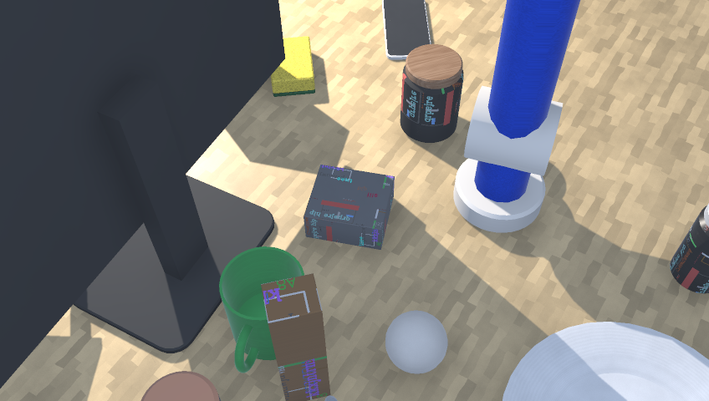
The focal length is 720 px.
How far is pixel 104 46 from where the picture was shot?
0.62 metres

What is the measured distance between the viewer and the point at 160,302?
2.713 ft

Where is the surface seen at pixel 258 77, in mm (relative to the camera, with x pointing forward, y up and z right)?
(888, 153, -119)

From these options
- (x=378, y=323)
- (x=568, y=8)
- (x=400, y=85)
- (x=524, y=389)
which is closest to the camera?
(x=568, y=8)

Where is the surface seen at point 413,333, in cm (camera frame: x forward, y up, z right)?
(73.7, -13.7, 6.1)

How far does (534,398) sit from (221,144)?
529mm

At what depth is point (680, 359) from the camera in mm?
773

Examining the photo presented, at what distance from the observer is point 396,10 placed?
115.4cm

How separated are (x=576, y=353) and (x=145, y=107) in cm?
51.8

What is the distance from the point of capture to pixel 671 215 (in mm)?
906

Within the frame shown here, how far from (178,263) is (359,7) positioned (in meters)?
0.56

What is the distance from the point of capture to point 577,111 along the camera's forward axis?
1.02 meters

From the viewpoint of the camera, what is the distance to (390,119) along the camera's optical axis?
3.335 ft

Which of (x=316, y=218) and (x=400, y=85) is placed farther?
(x=400, y=85)

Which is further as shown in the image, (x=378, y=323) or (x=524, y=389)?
(x=378, y=323)

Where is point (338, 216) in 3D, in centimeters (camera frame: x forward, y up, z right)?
(85.7, -2.0, -2.0)

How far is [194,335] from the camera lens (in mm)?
803

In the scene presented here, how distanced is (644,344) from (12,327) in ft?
2.11

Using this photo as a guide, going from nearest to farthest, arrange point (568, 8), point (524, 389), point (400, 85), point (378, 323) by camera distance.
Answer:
point (568, 8)
point (524, 389)
point (378, 323)
point (400, 85)

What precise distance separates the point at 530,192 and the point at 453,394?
274mm

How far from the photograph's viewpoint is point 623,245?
34.63 inches

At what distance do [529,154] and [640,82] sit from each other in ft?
1.23

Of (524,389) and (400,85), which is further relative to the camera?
(400,85)
